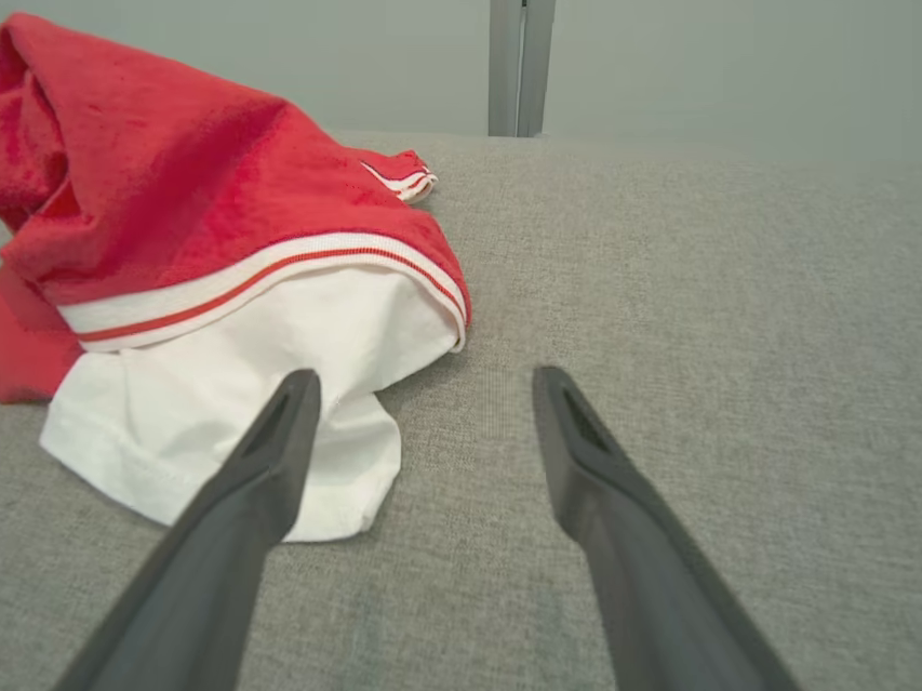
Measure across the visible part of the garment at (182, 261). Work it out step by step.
Physical size ~ 15.5 cm
Edges: (103, 490), (243, 87)
Size in pixels = sqrt((243 - 103)**2 + (490 - 87)**2) = 427 px
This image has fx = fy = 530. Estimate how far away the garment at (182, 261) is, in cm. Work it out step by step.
Distance from the camera = focal length * physical size / size in pixels = 530 * 15.5 / 427 = 19.2 cm
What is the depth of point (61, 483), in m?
0.177
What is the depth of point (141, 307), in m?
0.189
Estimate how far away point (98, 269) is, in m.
0.180
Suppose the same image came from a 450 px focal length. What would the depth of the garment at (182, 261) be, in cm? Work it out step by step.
Distance from the camera = focal length * physical size / size in pixels = 450 * 15.5 / 427 = 16.3 cm
